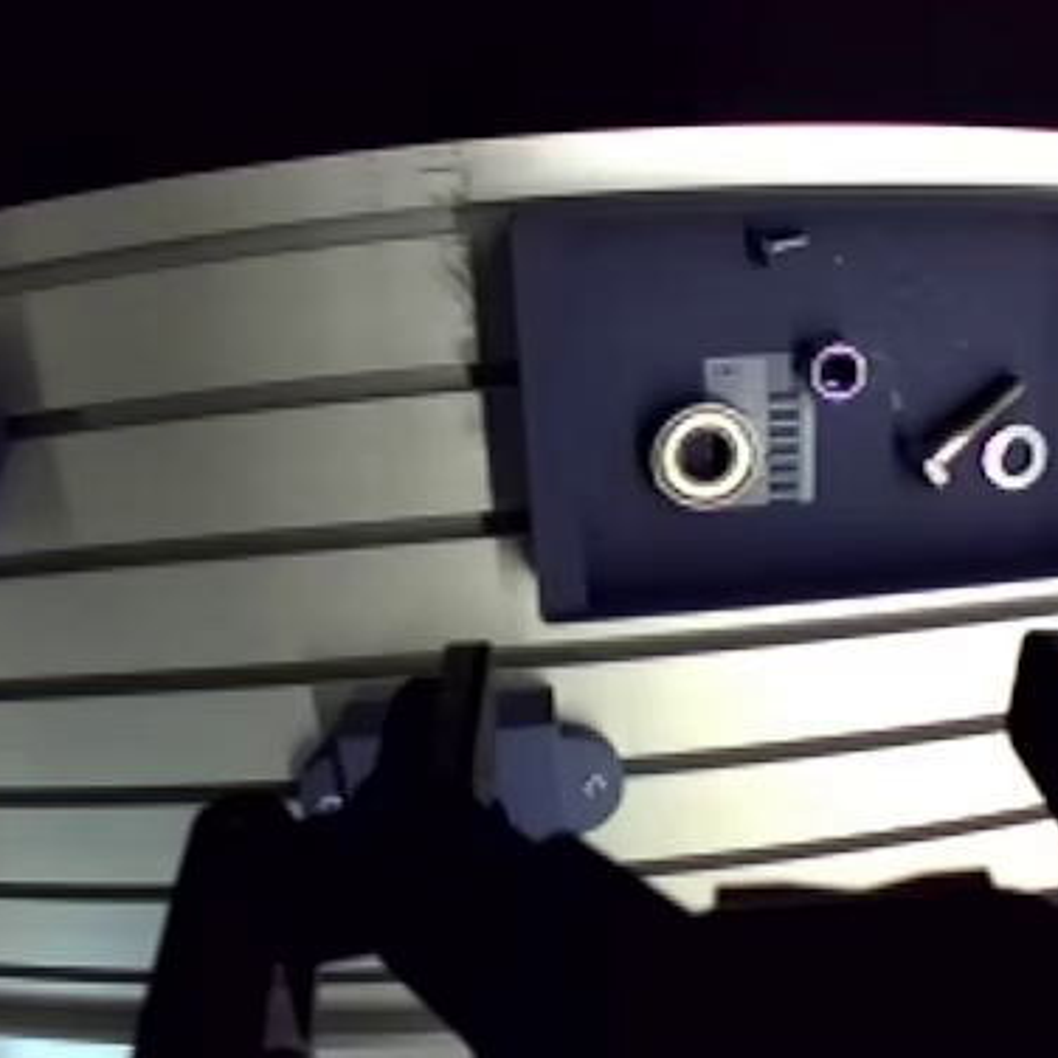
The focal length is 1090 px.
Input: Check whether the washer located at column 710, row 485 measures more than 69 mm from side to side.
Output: no
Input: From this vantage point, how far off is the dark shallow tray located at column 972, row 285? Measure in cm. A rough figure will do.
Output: Around 33 cm.
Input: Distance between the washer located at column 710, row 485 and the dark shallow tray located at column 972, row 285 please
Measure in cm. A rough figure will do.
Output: Looks like 11 cm.
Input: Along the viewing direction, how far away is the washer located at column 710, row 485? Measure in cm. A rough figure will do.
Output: The depth is 34 cm.
